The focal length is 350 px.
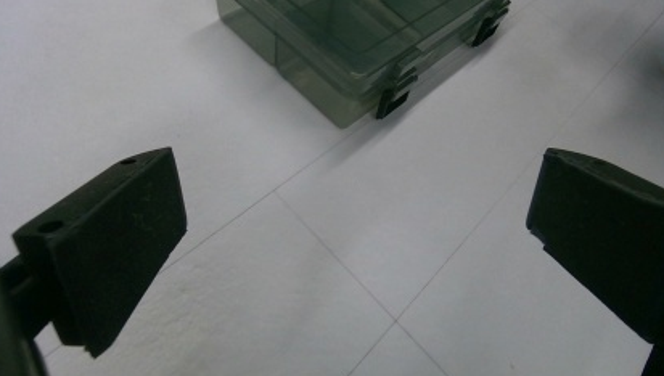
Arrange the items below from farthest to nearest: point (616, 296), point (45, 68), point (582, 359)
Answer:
1. point (45, 68)
2. point (582, 359)
3. point (616, 296)

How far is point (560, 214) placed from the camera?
81 millimetres

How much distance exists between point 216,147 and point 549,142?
0.732ft

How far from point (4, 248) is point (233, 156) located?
11.1 centimetres

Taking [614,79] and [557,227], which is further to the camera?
[614,79]

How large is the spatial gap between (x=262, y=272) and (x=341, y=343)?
5.0 centimetres

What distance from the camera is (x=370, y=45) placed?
7.47 inches

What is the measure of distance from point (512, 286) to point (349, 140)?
0.124 metres

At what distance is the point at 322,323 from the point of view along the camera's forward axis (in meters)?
0.165

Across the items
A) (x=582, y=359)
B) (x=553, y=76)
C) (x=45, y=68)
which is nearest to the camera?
(x=582, y=359)

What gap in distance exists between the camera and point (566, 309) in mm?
187

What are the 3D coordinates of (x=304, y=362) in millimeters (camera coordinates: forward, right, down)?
(156, -12, 78)

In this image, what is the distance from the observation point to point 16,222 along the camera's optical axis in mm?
163

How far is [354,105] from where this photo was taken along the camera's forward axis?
201mm

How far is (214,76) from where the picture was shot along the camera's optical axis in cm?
22.4

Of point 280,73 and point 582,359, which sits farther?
point 280,73

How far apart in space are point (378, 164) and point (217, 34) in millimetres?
145

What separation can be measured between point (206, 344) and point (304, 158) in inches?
4.28

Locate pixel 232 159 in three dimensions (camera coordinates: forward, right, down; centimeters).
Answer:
(19.8, -5.6, -1.6)

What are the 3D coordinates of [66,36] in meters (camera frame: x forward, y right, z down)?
(0.220, -0.168, -0.096)

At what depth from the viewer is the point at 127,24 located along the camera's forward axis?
23.3 centimetres

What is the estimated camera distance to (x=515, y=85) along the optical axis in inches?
10.44
